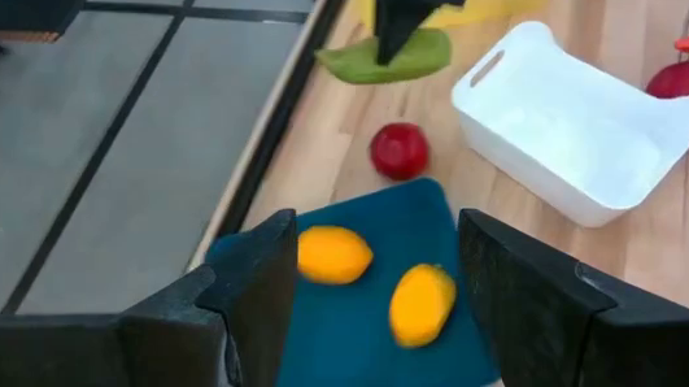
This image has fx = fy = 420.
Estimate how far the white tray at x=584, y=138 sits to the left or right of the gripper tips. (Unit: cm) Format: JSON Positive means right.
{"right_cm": 25.6}

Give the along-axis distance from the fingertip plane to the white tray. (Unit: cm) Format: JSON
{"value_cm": 33.9}

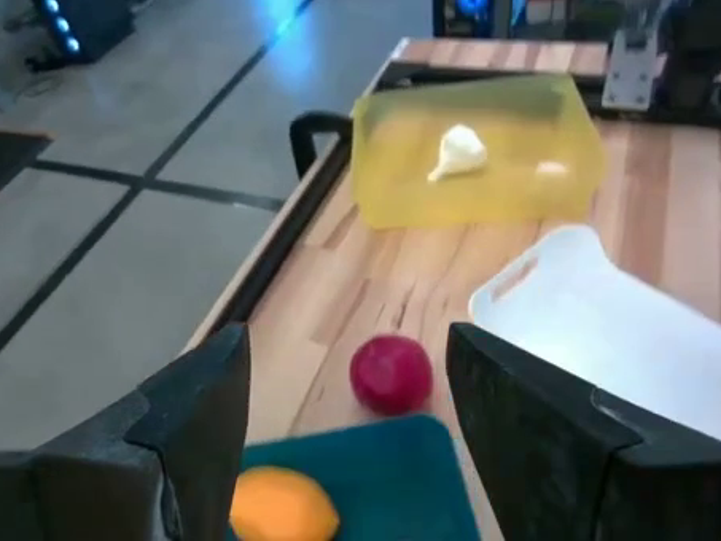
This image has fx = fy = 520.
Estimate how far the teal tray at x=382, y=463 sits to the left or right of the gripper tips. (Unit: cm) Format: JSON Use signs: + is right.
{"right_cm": 5.2}

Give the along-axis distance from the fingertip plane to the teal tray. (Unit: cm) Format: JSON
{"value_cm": 22.3}

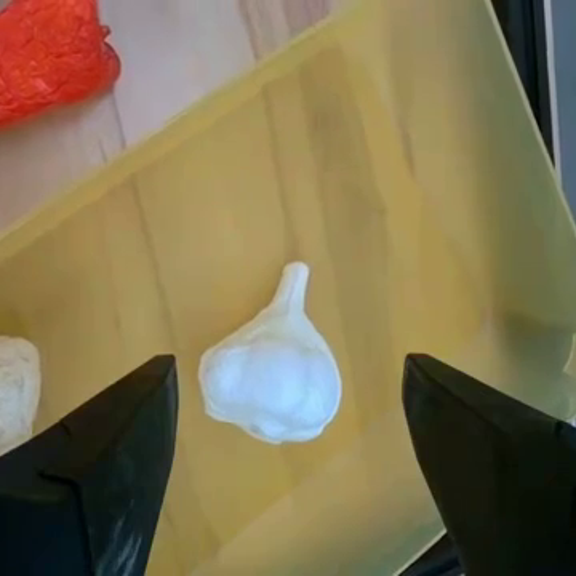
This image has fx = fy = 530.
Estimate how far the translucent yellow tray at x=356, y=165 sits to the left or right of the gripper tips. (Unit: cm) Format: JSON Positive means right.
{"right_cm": 4.3}

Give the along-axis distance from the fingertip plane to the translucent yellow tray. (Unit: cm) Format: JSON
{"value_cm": 14.8}

